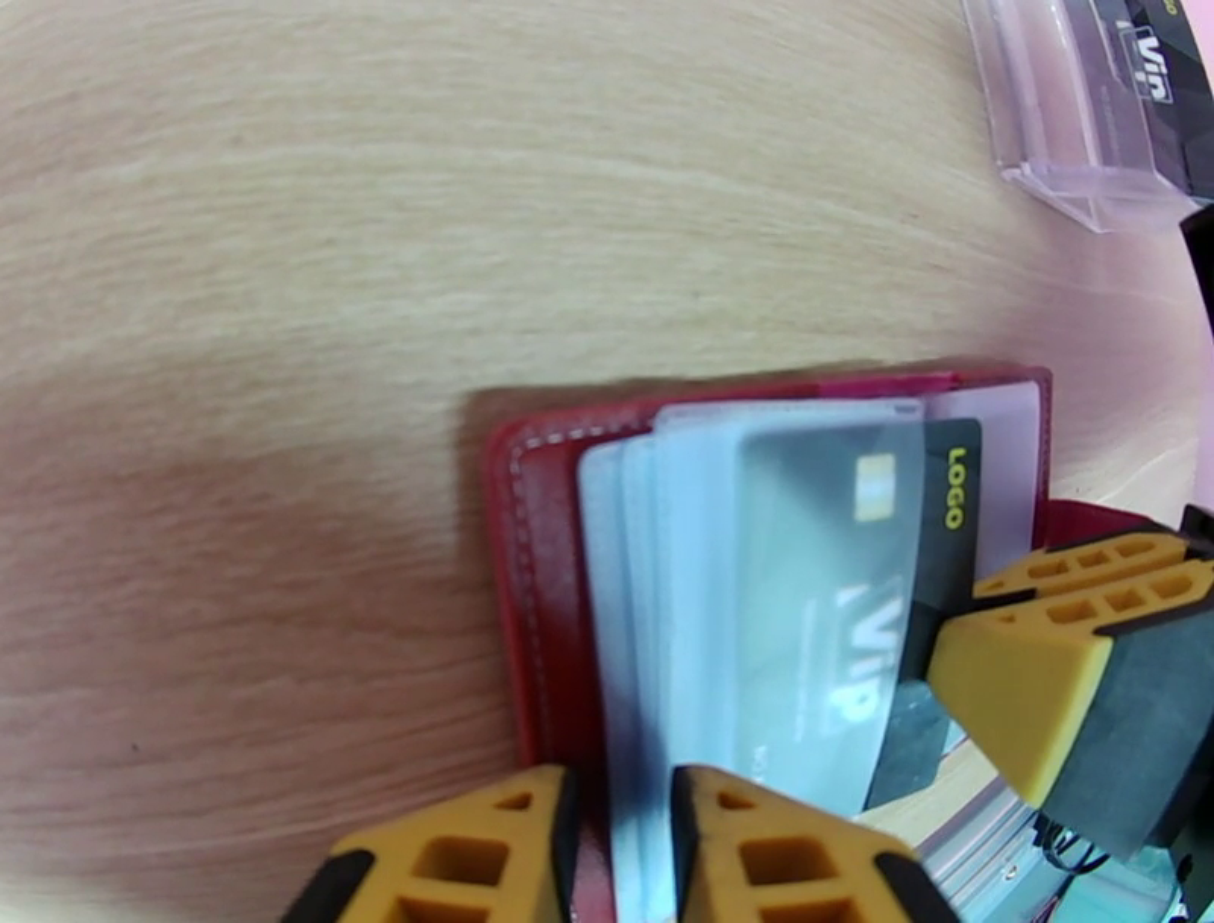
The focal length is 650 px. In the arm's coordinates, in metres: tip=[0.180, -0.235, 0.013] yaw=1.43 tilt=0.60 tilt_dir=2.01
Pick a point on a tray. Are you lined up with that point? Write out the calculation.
Tray: at (1063, 167)
Going straight down, the gripper lands at: (618, 780)
Offset right in the image ≈ 0.143 m
Offset up in the image ≈ 0.128 m
Image right, in the arm's axes = (cos(yaw), sin(yaw)) = (cos(1.43), sin(1.43)) = (0.140, 0.990)
Image up, in the arm's axes = (-sin(yaw), cos(yaw)) = (-0.990, 0.140)
Move = offset right · image right + offset up · image up = 0.143 · (0.140, 0.990) + 0.128 · (-0.990, 0.140) = (-0.107, 0.159) m
Target = tip + move = (0.180, -0.235) + (-0.107, 0.159) = (0.073, -0.076) m
Distance to move = √((-0.107)² + 0.159²) = 0.192 m
Lined up (within 0.02 m)? 0.192 ≥ 0.02, so no
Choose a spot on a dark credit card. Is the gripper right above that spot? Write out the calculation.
Dark credit card: at (950, 518)
Going straight down, the gripper lands at: (618, 780)
Offset right in the image ≈ 0.067 m
Offset up in the image ≈ 0.037 m
Image right, in the arm's axes = (cos(yaw), sin(yaw)) = (cos(1.43), sin(1.43)) = (0.140, 0.990)
Image up, in the arm's axes = (-sin(yaw), cos(yaw)) = (-0.990, 0.140)
Move = offset right · image right + offset up · image up = 0.067 · (0.140, 0.990) + 0.037 · (-0.990, 0.140) = (-0.027, 0.072) m
Target = tip + move = (0.180, -0.235) + (-0.027, 0.072) = (0.153, -0.163) m
Distance to move = √((-0.027)² + 0.072²) = 0.077 m
Lined up (within 0.02 m)? 0.077 ≥ 0.02, so no
